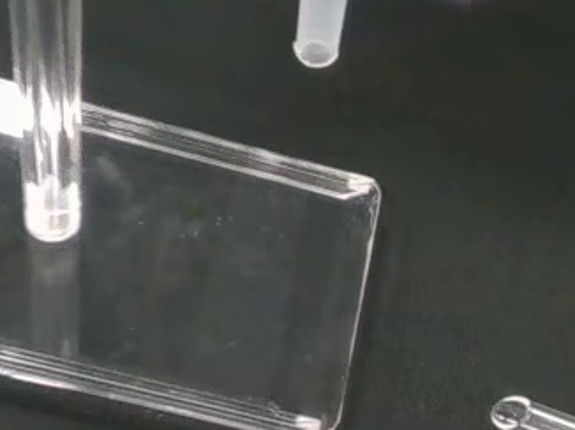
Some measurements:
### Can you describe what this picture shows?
A clear, shallow rectangular piece with raised edges sits on a dark surface, and a shiny transparent tube with a rounded end stands out over it at the left. A frosted, whitish tube tip comes in from the top, and the rounded end of another clear glassy piece shows at the bottom right.

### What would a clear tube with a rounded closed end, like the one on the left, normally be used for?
Holding small amounts of liquid or samples

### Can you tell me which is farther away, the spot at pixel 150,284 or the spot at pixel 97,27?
The spot at pixel 97,27

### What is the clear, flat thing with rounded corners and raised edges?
A shallow transparent tray or lid

